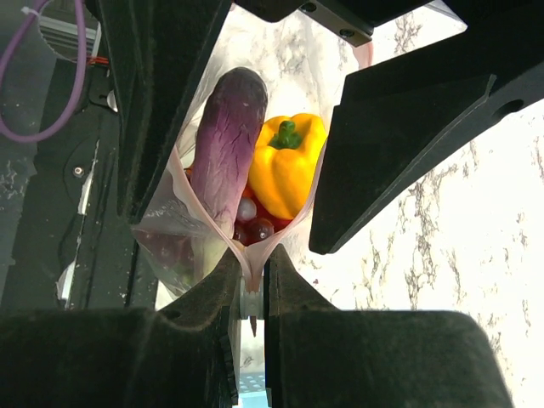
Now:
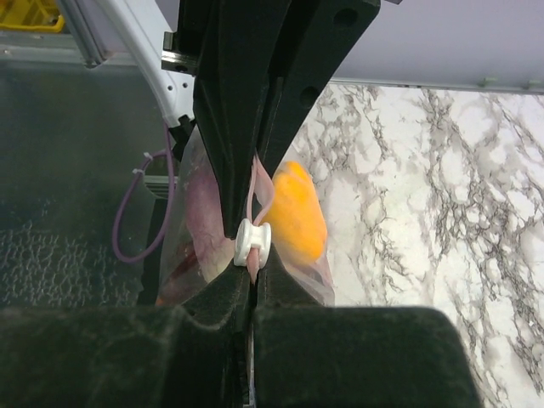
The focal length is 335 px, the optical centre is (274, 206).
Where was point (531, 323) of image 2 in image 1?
[425, 257]
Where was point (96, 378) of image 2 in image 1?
on the gripper
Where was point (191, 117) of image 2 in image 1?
out of view
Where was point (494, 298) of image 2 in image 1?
[403, 233]
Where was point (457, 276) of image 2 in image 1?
hidden
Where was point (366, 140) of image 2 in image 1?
[328, 44]
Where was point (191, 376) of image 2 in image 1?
on the gripper
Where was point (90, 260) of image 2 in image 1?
out of view
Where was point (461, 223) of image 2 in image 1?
hidden
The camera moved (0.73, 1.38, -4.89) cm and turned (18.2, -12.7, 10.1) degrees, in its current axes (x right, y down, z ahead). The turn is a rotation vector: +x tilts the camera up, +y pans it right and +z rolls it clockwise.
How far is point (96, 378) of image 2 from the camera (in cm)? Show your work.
Same point in image 1: it moves with the camera, so can't triangulate
Depth by eye ≈ 3.0 cm
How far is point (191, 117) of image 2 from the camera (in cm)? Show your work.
Same point in image 1: out of view, so can't triangulate
Depth by eye ≈ 41.3 cm
